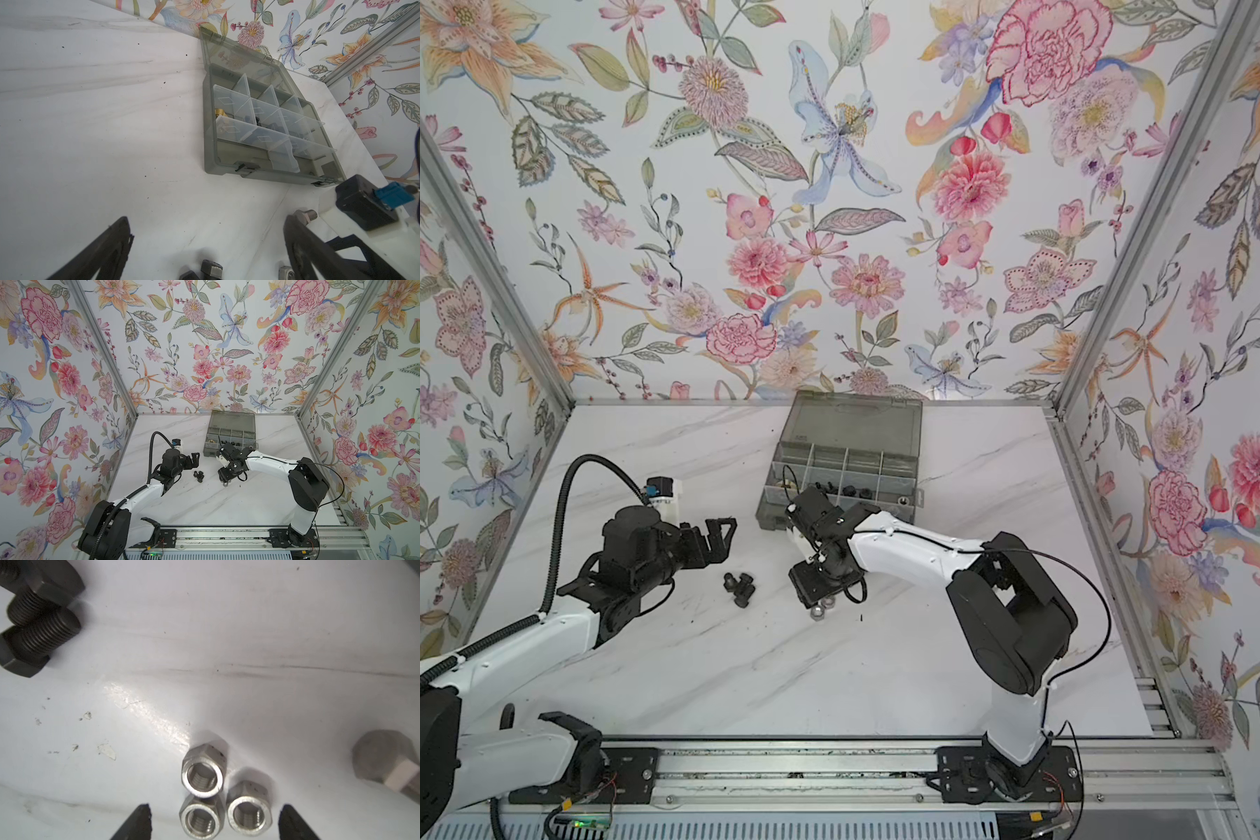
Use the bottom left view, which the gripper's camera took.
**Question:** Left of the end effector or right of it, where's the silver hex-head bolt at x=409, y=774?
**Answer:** Right.

